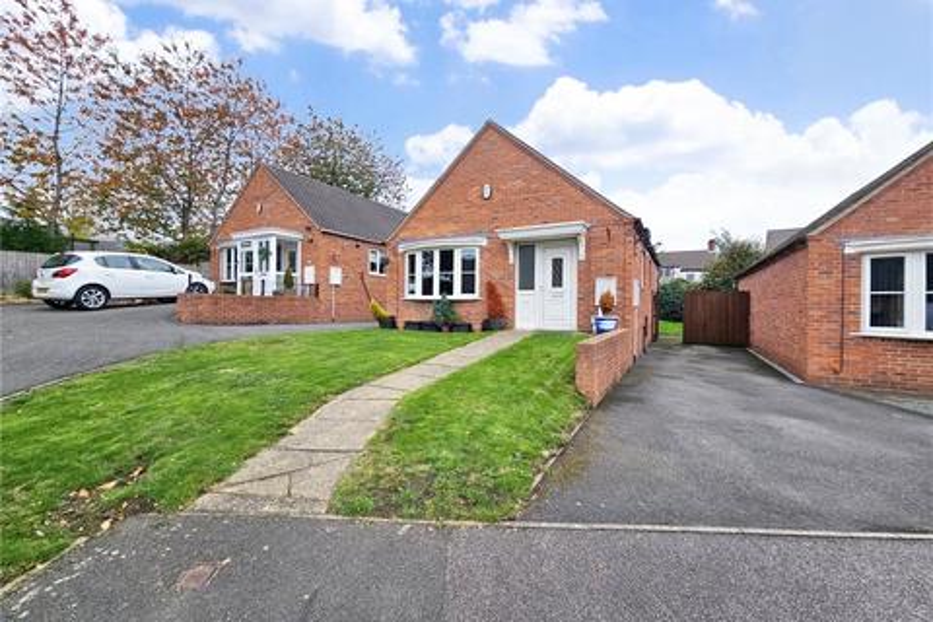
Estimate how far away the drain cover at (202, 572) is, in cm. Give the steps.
Edges: (175, 588), (229, 560)
Real size ≈ 36.9 cm
Size in pixels = √((229 - 175)² + (588 - 560)²) = 61 px
Focal length ≈ 450 px
Distance from the camera = focal length · real size / size in pixels = 450 · 36.9 / 61 = 272.2 cm
